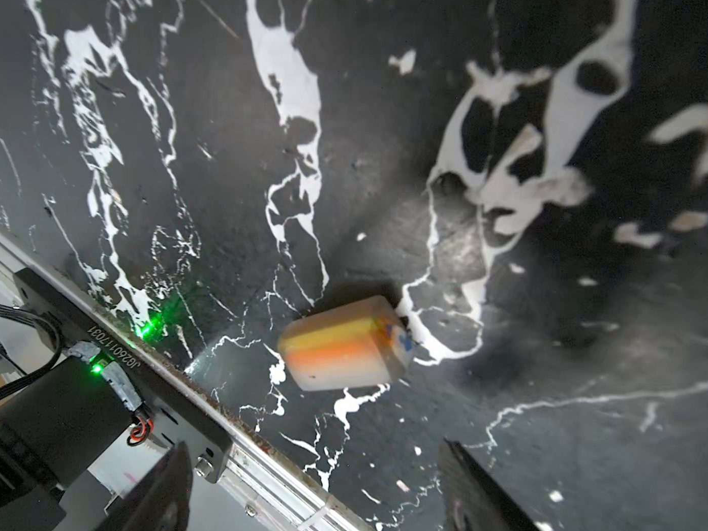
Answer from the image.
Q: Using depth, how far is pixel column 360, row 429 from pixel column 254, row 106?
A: 12.0 cm
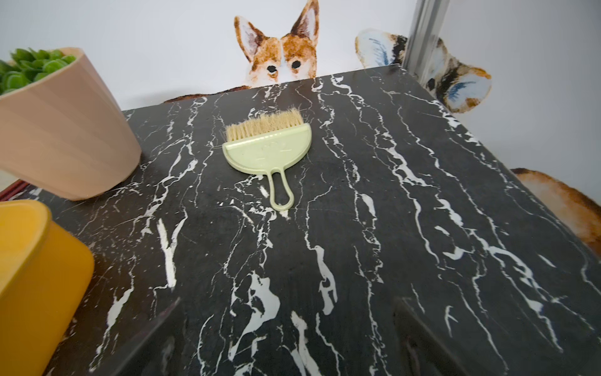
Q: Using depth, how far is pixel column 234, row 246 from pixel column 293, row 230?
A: 5.6 cm
